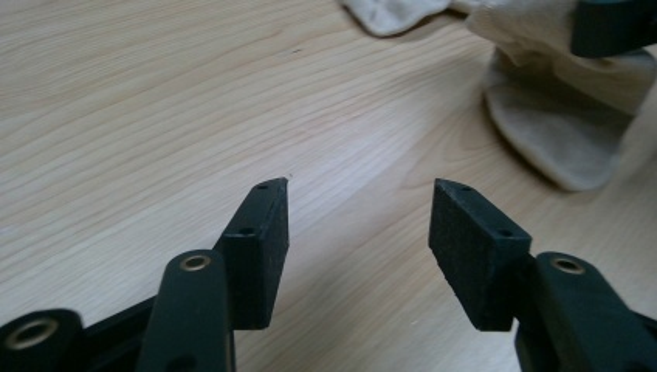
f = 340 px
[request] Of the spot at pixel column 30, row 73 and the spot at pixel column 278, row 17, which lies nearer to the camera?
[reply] the spot at pixel column 30, row 73
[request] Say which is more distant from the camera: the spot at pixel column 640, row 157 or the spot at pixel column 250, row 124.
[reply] the spot at pixel column 640, row 157
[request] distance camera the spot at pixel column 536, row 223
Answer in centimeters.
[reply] 15.9 centimeters
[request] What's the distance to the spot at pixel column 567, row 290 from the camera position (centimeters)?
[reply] 5.9 centimeters
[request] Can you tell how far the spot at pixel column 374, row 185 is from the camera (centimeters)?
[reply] 15.9 centimeters
